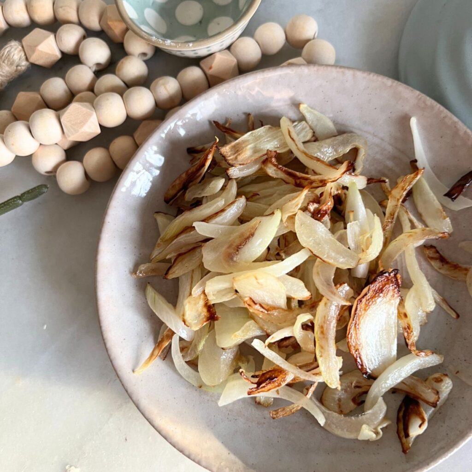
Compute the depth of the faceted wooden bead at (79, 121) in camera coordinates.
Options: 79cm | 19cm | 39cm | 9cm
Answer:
39cm
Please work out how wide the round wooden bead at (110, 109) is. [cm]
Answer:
2cm
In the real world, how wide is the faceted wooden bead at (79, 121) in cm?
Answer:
2cm
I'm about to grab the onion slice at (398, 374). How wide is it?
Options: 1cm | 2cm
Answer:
1cm
